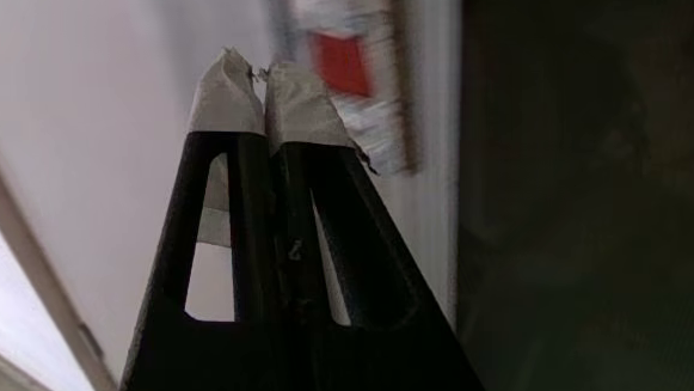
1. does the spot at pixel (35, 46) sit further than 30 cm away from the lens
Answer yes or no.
Yes
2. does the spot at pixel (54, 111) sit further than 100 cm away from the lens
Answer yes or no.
No
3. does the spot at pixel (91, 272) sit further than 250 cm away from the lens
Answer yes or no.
No
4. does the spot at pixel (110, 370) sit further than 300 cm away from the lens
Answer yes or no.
No
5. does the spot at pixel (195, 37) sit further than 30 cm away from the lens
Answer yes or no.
Yes
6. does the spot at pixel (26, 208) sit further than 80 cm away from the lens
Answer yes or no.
Yes
